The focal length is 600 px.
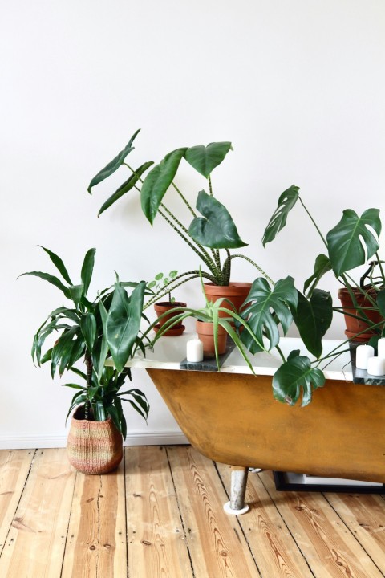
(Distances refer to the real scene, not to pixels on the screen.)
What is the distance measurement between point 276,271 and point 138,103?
0.95 meters

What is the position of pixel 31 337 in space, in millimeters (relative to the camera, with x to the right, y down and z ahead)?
(-715, 216, 2652)

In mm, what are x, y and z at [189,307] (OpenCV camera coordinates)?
(-13, 81, 2682)

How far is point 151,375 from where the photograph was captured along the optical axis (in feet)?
6.79

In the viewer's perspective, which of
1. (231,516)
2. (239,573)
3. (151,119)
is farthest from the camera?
(151,119)

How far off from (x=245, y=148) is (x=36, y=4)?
3.42ft

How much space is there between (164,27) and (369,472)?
1.92 m

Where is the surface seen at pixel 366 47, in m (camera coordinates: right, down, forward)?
(0.75, -1.04, 2.56)

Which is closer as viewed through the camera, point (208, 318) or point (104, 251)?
point (208, 318)

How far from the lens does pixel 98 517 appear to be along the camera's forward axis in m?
2.12

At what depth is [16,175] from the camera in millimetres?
2547

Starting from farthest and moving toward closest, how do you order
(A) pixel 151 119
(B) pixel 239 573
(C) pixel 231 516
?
1. (A) pixel 151 119
2. (C) pixel 231 516
3. (B) pixel 239 573

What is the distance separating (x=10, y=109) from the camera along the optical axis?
8.22 feet

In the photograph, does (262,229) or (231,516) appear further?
(262,229)

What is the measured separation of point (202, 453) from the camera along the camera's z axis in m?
2.18

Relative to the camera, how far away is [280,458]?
2.07 m

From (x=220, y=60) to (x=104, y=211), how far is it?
0.81 meters

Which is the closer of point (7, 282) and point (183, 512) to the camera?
point (183, 512)

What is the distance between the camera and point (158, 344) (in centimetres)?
232

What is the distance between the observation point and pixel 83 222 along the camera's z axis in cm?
261

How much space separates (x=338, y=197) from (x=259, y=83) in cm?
61

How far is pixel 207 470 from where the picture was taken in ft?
8.25

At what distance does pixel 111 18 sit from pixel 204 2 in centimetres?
39
